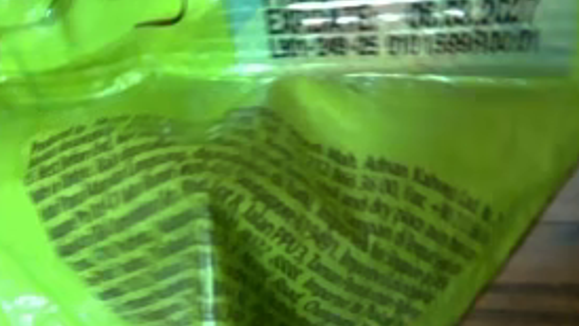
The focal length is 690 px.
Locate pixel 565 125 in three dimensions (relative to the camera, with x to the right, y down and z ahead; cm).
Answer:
(3.2, -0.4, 8.4)

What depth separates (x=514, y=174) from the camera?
81mm

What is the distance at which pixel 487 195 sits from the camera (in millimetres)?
80

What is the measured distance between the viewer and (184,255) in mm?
75

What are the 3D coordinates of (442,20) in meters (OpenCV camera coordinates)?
(0.018, -0.017, 0.086)

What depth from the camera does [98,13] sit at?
94mm

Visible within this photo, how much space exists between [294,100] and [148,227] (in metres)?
0.024

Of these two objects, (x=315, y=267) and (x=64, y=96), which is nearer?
(x=315, y=267)

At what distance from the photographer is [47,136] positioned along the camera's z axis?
0.293ft

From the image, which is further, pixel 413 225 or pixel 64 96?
pixel 64 96

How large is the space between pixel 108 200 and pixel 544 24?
0.182 ft

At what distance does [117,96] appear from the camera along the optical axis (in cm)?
9.6

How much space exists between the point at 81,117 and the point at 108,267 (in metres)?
0.022

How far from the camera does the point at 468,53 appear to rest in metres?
0.086

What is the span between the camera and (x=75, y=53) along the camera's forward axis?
0.096 meters

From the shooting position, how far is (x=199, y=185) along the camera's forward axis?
75 millimetres

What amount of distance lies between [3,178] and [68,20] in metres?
0.024

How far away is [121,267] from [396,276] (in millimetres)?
33

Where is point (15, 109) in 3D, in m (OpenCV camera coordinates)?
(-0.040, -0.008, 0.098)
